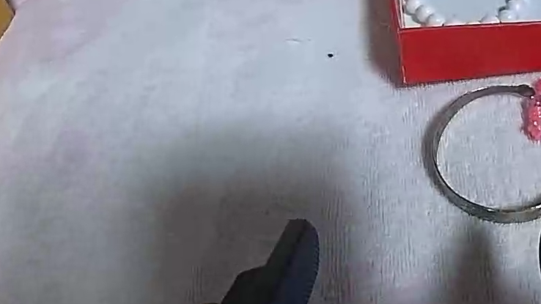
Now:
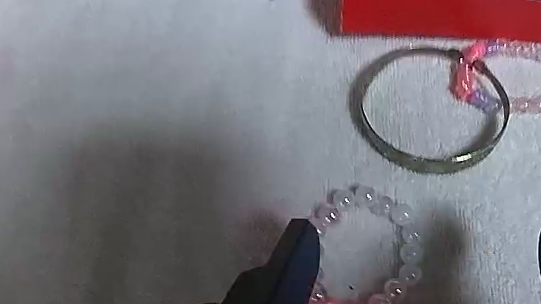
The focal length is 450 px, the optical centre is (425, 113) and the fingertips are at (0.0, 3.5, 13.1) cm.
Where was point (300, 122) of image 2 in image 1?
[376, 184]
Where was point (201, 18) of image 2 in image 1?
[265, 85]
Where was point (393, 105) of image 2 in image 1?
[467, 154]
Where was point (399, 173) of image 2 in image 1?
[480, 226]
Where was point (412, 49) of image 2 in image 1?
[480, 91]
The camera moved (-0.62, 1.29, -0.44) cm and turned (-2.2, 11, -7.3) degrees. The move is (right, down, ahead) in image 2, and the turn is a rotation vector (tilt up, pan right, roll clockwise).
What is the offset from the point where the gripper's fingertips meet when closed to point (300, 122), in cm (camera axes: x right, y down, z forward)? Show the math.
Same point in image 1: (376, 184)
Lens distortion: small
Without the rotation = (376, 184) rotated by (2.2, -11, 7.3) degrees = (278, 156)
Shift in y = 156 - 122 = 34 px
Pixels from centre = 156 - 113 = 43 px
Depth = (focal length · move down - pixels from centre · move ahead) / shift = (450 · 1.29 - 43 · (-0.44)) / 34 = (580.5 - (-18.92)) / 34 = 599.42 / 34 = 17.6 cm
Right of the camera = (x - centre x) · depth / focal length = (300 - 425) · 17.6 / 450 = -4.9 cm
Down from the camera = (y - centre y) · depth / focal length = (122 - 113) · 17.6 / 450 = 0.4 cm
Offset = (right, down, depth) - fingertips = (-4.9, 0.4, 17.6) - (0.0, 3.5, 13.1) = (-4.9, -3.1, 4.5) cm
If I closed now, would that point be between the fingertips? no
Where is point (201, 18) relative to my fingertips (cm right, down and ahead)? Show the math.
Same point in image 1: (265, 85)
Lens distortion: too large to triangulate
Depth ≈ 19.9 cm
Right of the camera ≈ -11.0 cm
Down from the camera ≈ -4.7 cm
Offset = (right, down, depth) - fingertips = (-11.0, -4.7, 19.9) - (0.0, 3.5, 13.1) = (-11.0, -8.2, 6.8) cm
If I closed now, would that point be between the fingertips? no
